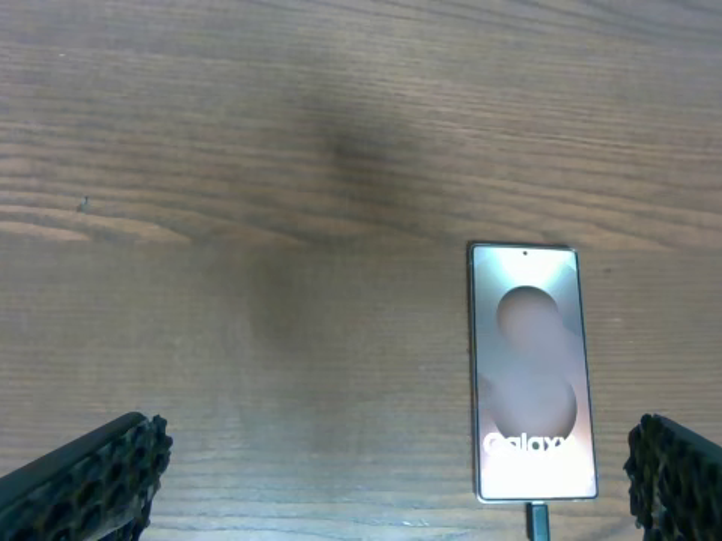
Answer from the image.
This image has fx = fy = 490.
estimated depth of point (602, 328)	12.9 inches
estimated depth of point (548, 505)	11.5 inches
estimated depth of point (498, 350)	12.2 inches
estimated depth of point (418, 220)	13.4 inches
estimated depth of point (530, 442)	11.6 inches
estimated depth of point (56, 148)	13.2 inches
